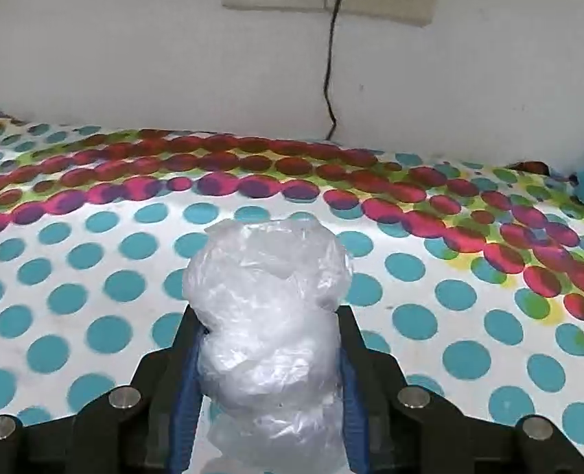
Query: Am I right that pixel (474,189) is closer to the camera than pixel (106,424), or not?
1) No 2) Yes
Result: 1
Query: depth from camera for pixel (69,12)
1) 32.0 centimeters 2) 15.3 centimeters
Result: 1
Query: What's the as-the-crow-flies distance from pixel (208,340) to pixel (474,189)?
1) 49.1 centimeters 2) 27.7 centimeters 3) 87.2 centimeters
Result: 2
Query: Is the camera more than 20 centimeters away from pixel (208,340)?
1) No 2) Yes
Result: 1
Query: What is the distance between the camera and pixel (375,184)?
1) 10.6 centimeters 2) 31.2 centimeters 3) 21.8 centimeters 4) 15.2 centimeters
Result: 2
